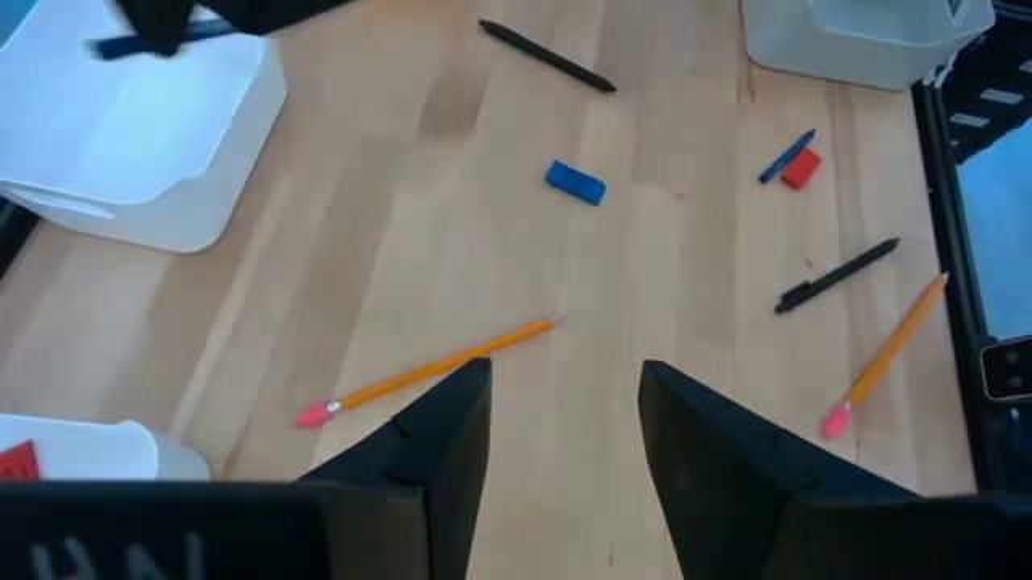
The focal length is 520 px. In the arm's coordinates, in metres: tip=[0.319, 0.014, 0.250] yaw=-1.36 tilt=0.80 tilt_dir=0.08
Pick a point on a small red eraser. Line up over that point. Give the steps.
Small red eraser: at (797, 174)
Where the gripper would land: (488, 492)
Gap right in the picture ≈ 0.272 m
Gap up in the picture ≈ 0.268 m
Picture right, in the arm's axes = (cos(yaw), sin(yaw)) = (cos(-1.36), sin(-1.36)) = (0.209, -0.978)
Picture up, in the arm's axes = (-sin(yaw), cos(yaw)) = (0.978, 0.209)
Move = gap right · picture right + gap up · picture up = 0.272 · (0.209, -0.978) + 0.268 · (0.978, 0.209) = (0.319, -0.210) m
Target = tip + move = (0.319, 0.014) + (0.319, -0.210) = (0.638, -0.196) m
Distance to move = √(0.319² + (-0.210)²) = 0.382 m
Lined up before the move (within 0.02 m)? 0.382 ≥ 0.02, so no
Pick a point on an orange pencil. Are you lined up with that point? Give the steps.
Orange pencil: at (836, 419)
Where the gripper would land: (488, 492)
Gap right in the picture ≈ 0.255 m
Gap up in the picture ≈ 0.050 m
Picture right, in the arm's axes = (cos(yaw), sin(yaw)) = (cos(-1.36), sin(-1.36)) = (0.209, -0.978)
Picture up, in the arm's axes = (-sin(yaw), cos(yaw)) = (0.978, 0.209)
Move = gap right · picture right + gap up · picture up = 0.255 · (0.209, -0.978) + 0.050 · (0.978, 0.209) = (0.102, -0.239) m
Target = tip + move = (0.319, 0.014) + (0.102, -0.239) = (0.421, -0.225) m
Distance to move = √(0.102² + (-0.239)²) = 0.260 m
Lined up (within 0.02 m)? 0.260 ≥ 0.02, so no
